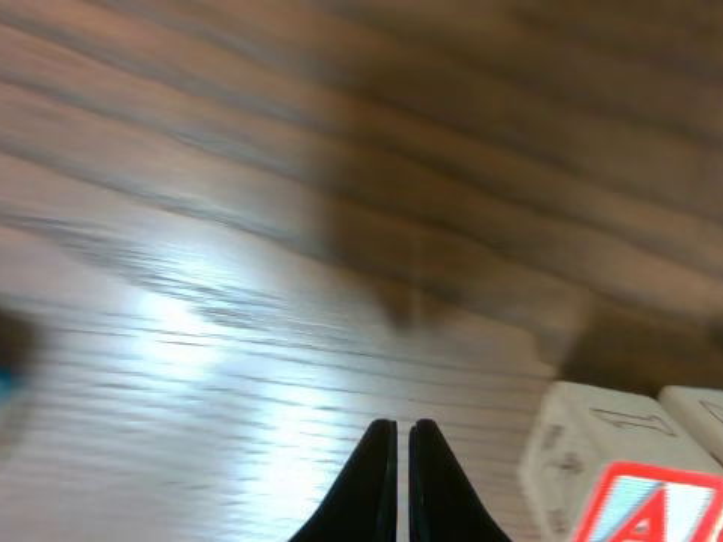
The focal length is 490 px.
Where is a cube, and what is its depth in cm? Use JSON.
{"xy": [622, 481], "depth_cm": 9.8}
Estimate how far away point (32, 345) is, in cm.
11.1
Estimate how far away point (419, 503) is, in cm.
6.5
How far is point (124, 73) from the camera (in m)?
0.095
